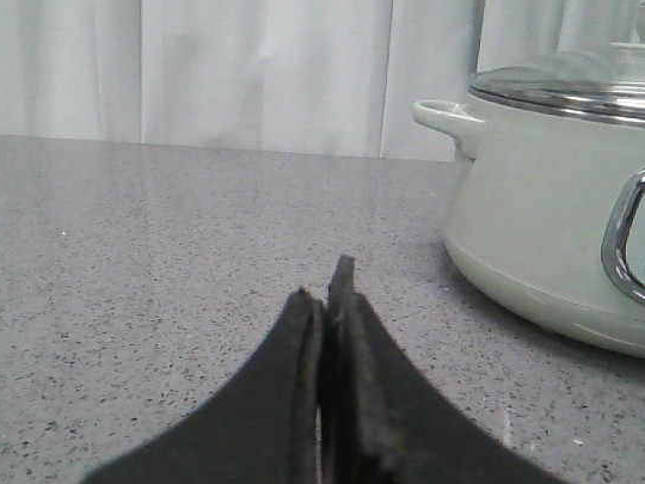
- the point at [98, 455] camera distance: 9.6 inches
- distance from camera to the point at [192, 66]: 29.1 inches
- the point at [370, 384] camera depth: 3.3 inches
